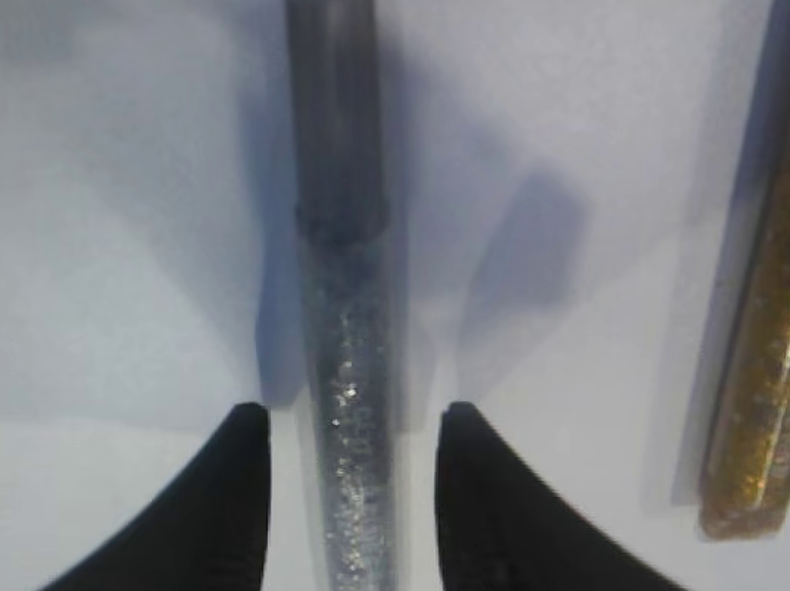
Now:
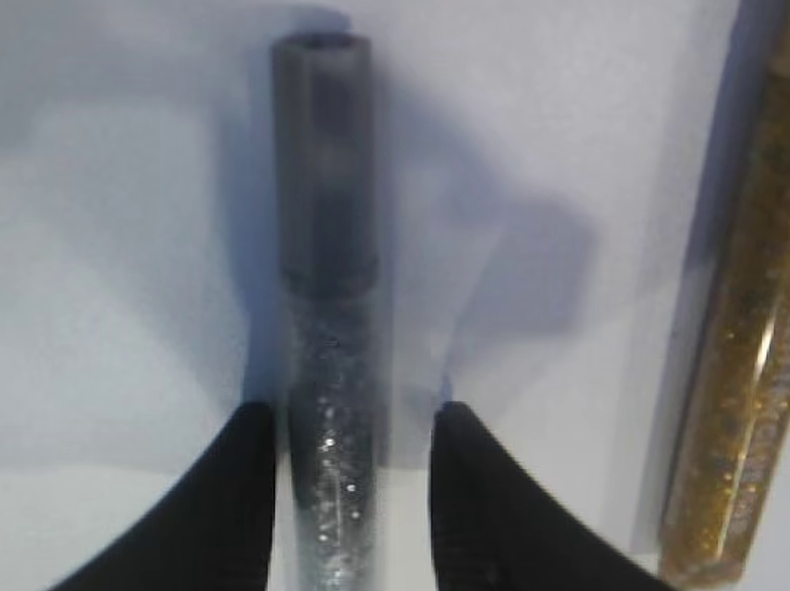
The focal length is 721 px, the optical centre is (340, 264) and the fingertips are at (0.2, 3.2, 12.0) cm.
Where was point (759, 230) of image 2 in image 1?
out of view
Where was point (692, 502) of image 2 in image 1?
[733, 448]
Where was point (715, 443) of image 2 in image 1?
[758, 388]
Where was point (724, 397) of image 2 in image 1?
[767, 341]
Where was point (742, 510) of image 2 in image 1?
[783, 455]
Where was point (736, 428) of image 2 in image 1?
[779, 372]
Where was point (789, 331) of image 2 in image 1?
out of view
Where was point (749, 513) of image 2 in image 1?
out of view
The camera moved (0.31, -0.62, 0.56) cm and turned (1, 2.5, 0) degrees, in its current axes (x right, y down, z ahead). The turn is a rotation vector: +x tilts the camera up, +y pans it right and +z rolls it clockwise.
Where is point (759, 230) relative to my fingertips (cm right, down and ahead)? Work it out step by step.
Match in image 1: out of view, so can't triangulate
Estimated depth ≈ 10.1 cm
Right of the camera = (x - centre x) × depth / focal length = (759 - 340) × 10.1 / 721 = 5.9 cm
Down from the camera = (y - centre y) × depth / focal length = (230 - 264) × 10.1 / 721 = -0.5 cm
Offset = (right, down, depth) - fingertips = (5.9, -0.5, 10.1) - (0.2, 3.2, 12.0) = (5.7, -3.7, -1.9) cm
Between the fingers? no
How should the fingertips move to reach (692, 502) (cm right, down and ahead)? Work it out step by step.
Match in image 1: (733, 448)
Lens distortion: small
Corrected for the turn = (733, 448) rotated by (-1, -2.5, 0) degrees = (695, 457)
Disparity in y = 457 - 502 = -45 px
Pixels from centre = 457 - 264 = 193 px
Depth = (focal length × move down - pixels from centre × move ahead) / disparity = (721 × (-0.62) - 193 × 0.56) / (-45) = (-447.02 - 108.08) / (-45) = -555.1 / (-45) = 12.3 cm
Right of the camera = (x - centre x) × depth / focal length = (692 - 340) × 12.3 / 721 = 6.0 cm
Down from the camera = (y - centre y) × depth / focal length = (502 - 264) × 12.3 / 721 = 4.1 cm
Offset = (right, down, depth) - fingertips = (6.0, 4.1, 12.3) - (0.2, 3.2, 12.0) = (5.8, 0.9, 0.3) cm
Between the fingers? no
